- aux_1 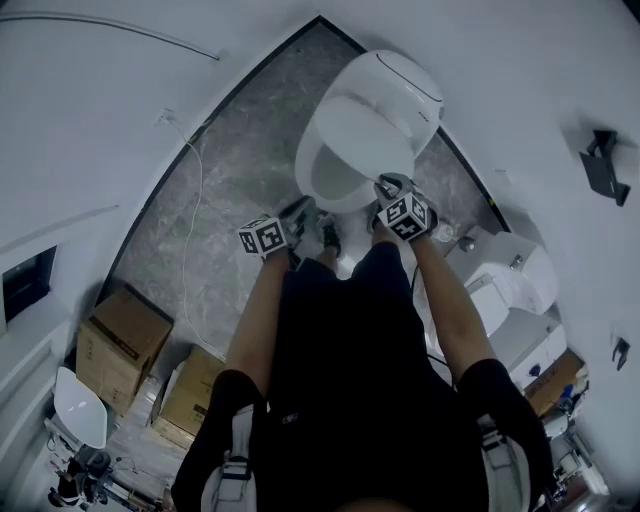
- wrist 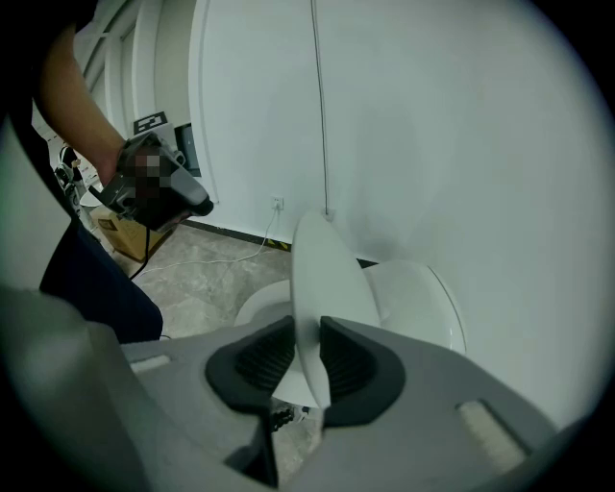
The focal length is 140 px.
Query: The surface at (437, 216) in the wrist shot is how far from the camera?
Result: The distance from the camera to the surface at (437, 216) in the wrist shot is 74.4cm.
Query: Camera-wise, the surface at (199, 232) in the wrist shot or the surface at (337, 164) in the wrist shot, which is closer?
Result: Comparing how far the surface at (199, 232) in the wrist shot and the surface at (337, 164) in the wrist shot are from the camera, the nearer is the surface at (337, 164) in the wrist shot.
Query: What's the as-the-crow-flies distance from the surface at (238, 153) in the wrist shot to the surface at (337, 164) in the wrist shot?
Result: The distance separating the surface at (238, 153) in the wrist shot and the surface at (337, 164) in the wrist shot is roughly 61.8cm.
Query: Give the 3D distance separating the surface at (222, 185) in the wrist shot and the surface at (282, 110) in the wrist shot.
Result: Straight-line distance, the surface at (222, 185) in the wrist shot to the surface at (282, 110) in the wrist shot: 68.0cm.
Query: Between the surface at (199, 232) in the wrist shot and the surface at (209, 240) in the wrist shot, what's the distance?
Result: The estimated distance from the surface at (209, 240) in the wrist shot to the surface at (199, 232) in the wrist shot is 21.3cm.
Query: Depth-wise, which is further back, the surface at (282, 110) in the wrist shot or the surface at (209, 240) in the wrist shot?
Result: Between the surface at (282, 110) in the wrist shot and the surface at (209, 240) in the wrist shot, the more distant from the lens is the surface at (209, 240) in the wrist shot.
